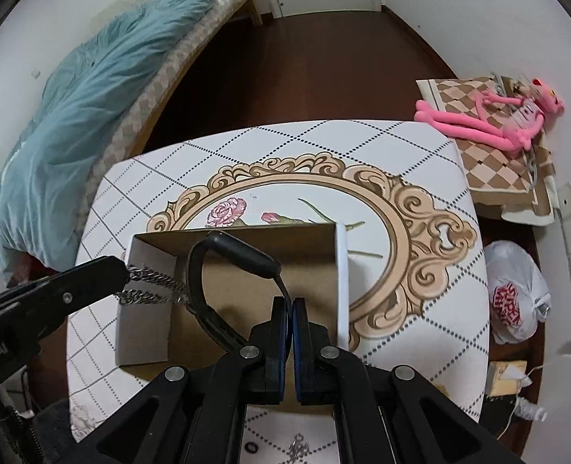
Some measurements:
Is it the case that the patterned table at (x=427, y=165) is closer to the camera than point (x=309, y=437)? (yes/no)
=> No
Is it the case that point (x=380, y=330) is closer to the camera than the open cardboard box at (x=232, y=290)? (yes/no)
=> Yes
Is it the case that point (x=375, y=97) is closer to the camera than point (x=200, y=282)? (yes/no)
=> No
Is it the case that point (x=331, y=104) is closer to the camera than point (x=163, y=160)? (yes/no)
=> No
